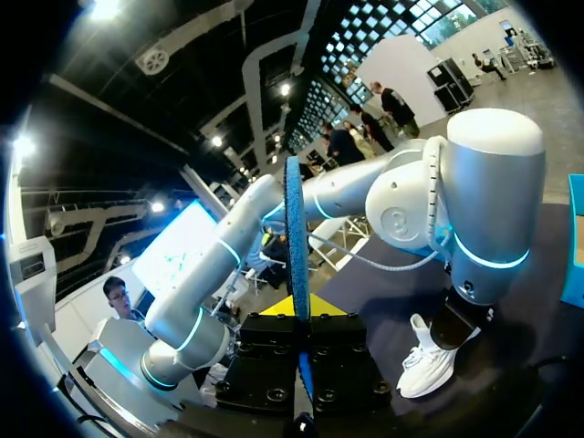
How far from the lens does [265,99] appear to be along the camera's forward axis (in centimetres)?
540.6

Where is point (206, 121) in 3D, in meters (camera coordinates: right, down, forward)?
(-2.866, -3.006, 4.528)

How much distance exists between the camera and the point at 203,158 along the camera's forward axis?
5.639 m

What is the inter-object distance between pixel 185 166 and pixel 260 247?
4.416 metres

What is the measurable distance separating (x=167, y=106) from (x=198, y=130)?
149.8cm

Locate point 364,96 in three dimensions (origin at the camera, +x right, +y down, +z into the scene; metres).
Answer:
(2.032, -4.331, 5.224)

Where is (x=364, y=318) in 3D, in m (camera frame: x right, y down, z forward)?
(0.220, 0.347, 0.620)

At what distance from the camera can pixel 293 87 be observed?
5.605 metres

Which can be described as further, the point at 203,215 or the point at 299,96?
the point at 299,96

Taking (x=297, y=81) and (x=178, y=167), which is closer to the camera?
(x=178, y=167)

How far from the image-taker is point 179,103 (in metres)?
3.255

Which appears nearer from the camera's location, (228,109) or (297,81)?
(228,109)

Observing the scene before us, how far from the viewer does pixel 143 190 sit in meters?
4.252

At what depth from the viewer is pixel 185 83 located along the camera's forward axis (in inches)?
114.43

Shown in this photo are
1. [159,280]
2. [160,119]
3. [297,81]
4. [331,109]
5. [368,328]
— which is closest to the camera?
[368,328]

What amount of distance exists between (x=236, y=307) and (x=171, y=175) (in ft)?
14.922

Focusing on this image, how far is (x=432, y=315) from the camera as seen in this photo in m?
0.423

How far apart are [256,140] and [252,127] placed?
0.652 meters

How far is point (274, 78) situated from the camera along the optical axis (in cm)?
472.9

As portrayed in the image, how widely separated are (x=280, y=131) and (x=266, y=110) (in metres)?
1.111

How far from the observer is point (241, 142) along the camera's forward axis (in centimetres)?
649.6

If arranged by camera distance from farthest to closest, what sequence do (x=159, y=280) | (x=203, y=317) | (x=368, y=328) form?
(x=159, y=280) > (x=368, y=328) > (x=203, y=317)

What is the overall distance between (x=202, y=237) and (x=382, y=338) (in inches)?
69.91
